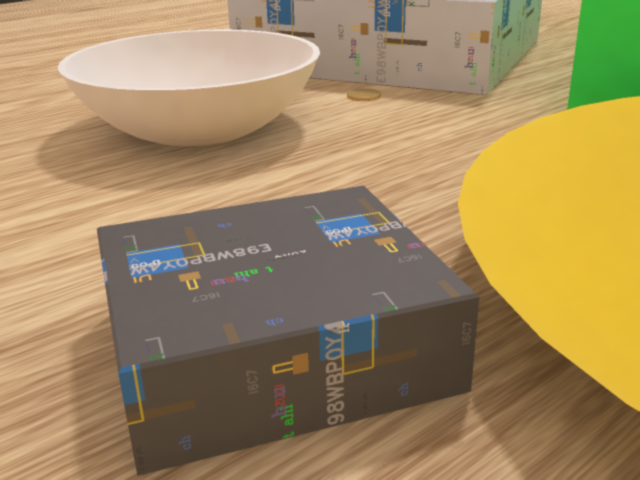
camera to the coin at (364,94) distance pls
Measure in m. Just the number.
0.402
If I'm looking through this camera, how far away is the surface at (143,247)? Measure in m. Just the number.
0.187
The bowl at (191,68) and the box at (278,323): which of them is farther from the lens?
bowl
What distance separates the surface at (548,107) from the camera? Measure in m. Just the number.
0.379
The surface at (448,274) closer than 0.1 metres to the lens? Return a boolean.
False
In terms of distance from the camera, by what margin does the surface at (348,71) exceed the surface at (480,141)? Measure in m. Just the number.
0.094
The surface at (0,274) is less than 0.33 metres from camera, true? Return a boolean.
True
